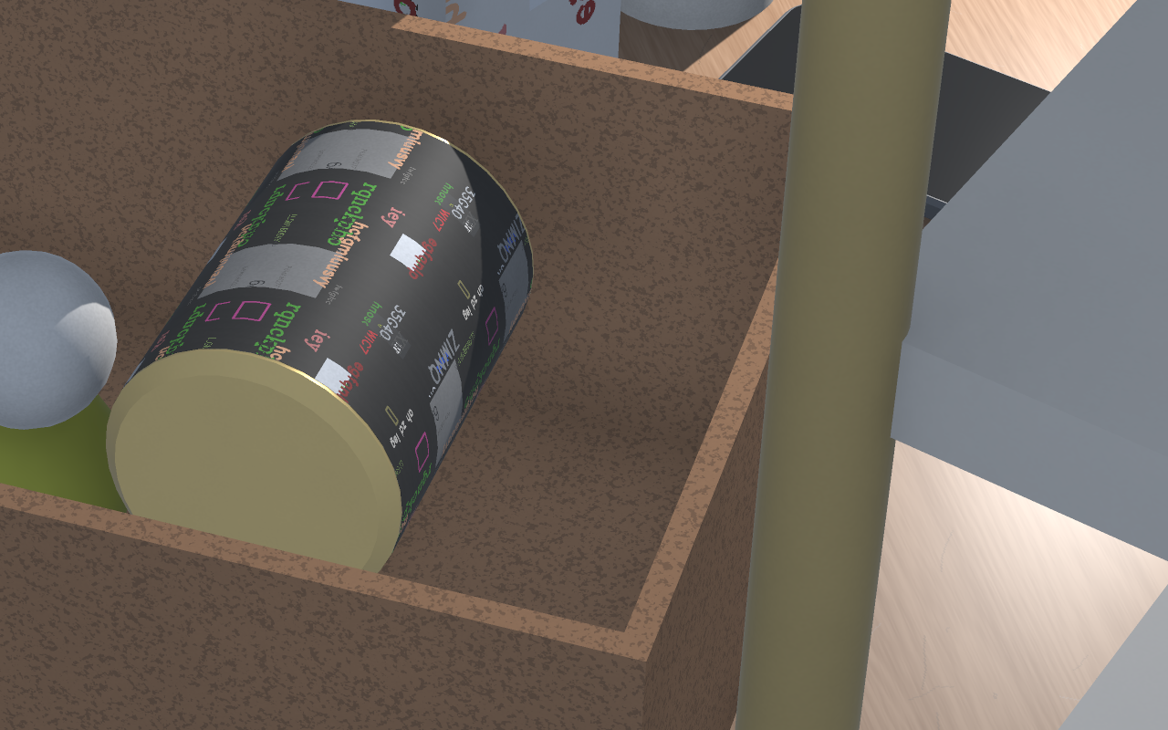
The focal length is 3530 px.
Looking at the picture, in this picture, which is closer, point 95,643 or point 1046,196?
point 1046,196

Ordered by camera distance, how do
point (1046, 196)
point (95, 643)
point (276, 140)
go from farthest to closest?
point (276, 140), point (95, 643), point (1046, 196)

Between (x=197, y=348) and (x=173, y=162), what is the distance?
14.8cm

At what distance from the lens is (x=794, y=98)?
42.4cm

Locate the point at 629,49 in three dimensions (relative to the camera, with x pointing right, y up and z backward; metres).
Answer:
(0.014, 0.098, -1.095)

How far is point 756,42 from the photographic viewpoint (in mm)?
1088

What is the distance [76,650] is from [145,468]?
61mm

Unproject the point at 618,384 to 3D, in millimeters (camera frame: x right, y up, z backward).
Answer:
(9, -5, -952)

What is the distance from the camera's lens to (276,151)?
935 millimetres

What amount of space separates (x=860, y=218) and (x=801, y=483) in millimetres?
45

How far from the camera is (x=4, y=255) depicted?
837 millimetres

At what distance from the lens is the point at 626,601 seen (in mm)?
910

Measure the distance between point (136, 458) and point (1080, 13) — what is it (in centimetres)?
41.3

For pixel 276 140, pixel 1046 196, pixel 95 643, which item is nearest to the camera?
pixel 1046 196

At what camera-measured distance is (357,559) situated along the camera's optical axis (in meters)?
0.83

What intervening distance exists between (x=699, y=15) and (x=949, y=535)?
23.3 centimetres

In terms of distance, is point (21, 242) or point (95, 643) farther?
point (21, 242)

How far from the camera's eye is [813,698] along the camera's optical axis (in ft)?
1.58

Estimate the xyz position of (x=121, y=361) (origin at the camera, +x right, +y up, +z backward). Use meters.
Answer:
(-0.128, 0.001, -0.973)

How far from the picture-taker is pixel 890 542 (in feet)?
3.06

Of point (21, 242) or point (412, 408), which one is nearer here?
point (412, 408)

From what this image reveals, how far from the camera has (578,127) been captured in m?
0.90

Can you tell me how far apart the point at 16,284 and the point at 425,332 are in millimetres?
97
